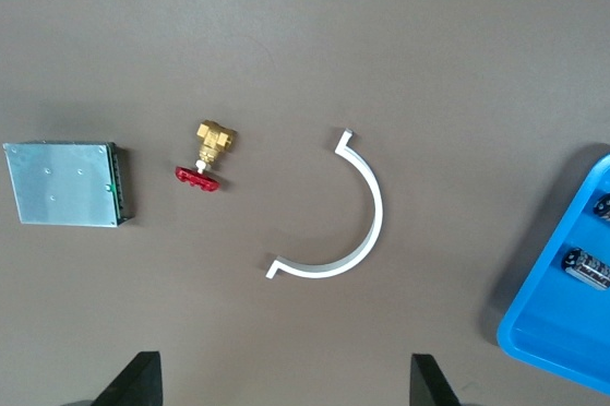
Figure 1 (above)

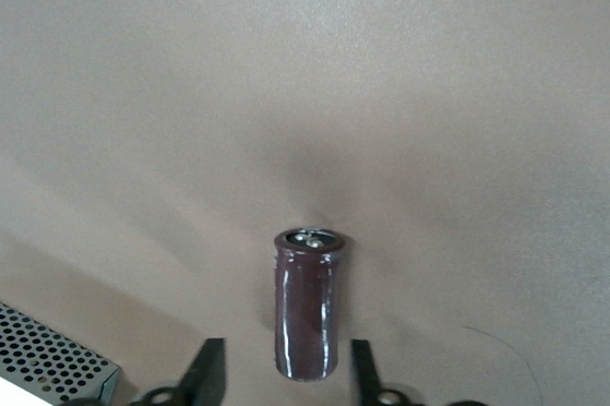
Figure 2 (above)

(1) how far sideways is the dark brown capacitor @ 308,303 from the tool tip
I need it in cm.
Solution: 0.9 right
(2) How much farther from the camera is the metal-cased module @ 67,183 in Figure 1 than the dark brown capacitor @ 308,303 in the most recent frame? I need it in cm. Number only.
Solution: 32.5
